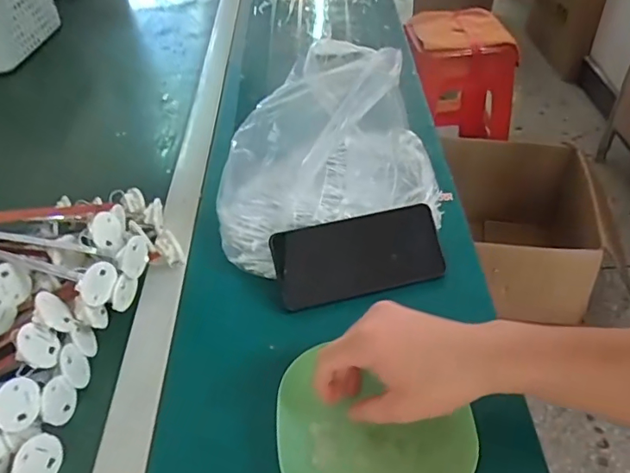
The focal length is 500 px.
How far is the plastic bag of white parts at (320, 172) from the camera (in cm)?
54.0
